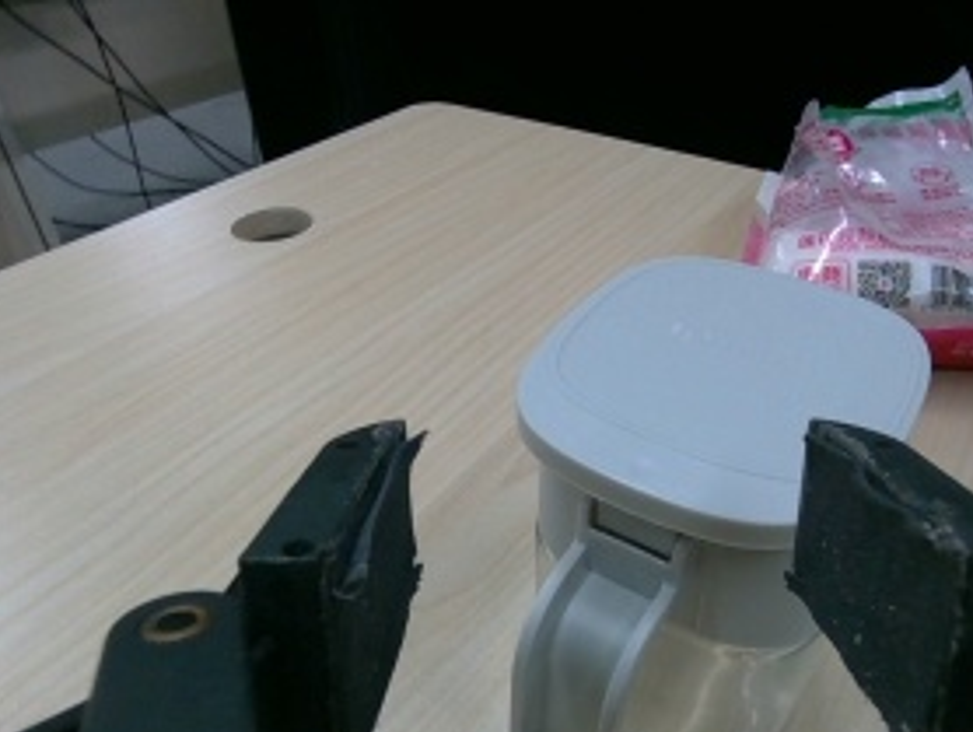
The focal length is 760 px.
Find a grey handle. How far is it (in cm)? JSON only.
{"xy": [575, 677], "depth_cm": 14.0}
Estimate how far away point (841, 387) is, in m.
0.15
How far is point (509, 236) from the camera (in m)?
0.47
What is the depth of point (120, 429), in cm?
32.0
